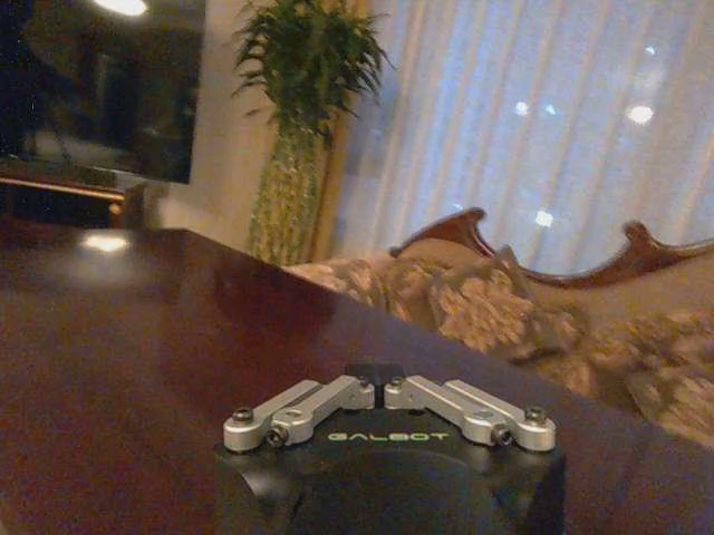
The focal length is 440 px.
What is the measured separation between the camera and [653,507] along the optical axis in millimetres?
312

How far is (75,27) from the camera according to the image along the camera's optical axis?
201.1 centimetres

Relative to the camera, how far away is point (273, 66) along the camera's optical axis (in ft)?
6.574

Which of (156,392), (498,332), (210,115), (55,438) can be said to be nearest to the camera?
(55,438)

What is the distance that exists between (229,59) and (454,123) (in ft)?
4.631

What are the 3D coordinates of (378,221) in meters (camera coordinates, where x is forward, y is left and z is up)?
(2.790, -0.169, 0.314)

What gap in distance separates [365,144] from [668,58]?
5.191ft

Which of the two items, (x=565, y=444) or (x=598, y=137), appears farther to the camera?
(x=598, y=137)

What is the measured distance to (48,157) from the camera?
2.165m

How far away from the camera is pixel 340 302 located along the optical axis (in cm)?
61.3

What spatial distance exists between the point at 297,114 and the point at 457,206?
1037mm

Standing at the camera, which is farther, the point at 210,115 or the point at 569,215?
the point at 210,115

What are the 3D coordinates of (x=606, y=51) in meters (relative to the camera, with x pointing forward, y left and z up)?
(2.033, -1.195, 1.030)

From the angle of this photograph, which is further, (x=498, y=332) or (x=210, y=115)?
(x=210, y=115)

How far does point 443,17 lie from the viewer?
7.976 feet

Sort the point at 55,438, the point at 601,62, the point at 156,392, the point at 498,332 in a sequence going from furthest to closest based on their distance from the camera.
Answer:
the point at 601,62 → the point at 498,332 → the point at 156,392 → the point at 55,438

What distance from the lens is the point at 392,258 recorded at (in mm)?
1986

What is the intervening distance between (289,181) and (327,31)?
705 mm

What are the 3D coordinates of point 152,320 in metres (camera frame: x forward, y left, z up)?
(0.452, 0.208, -0.052)

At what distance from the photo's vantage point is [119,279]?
545 mm

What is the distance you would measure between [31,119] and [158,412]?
7.909ft

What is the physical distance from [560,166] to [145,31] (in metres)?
2.172

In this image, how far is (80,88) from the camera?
6.896 feet
